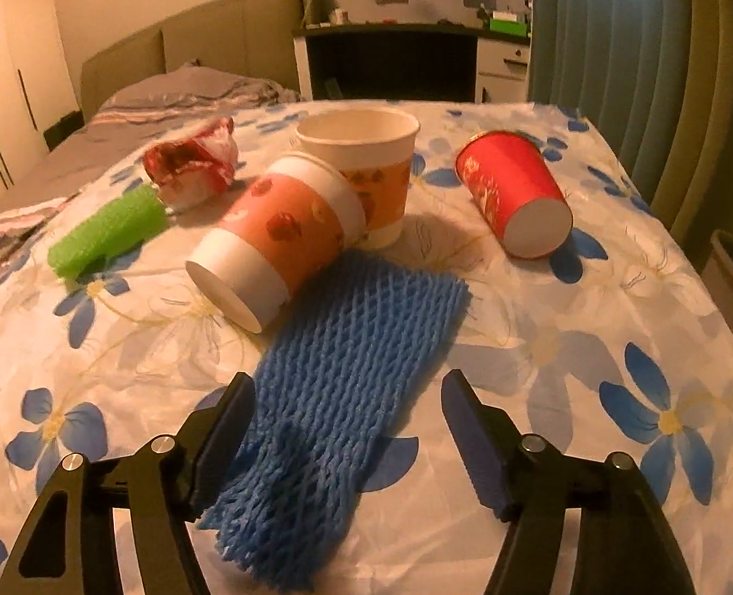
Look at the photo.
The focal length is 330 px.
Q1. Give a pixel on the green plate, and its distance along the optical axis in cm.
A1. The camera can't see the green plate from here.

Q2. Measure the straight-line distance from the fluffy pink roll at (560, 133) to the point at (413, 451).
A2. I can't find the fluffy pink roll in this picture.

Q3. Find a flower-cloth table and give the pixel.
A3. (617, 321)

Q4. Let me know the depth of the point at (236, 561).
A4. around 8.9 centimeters

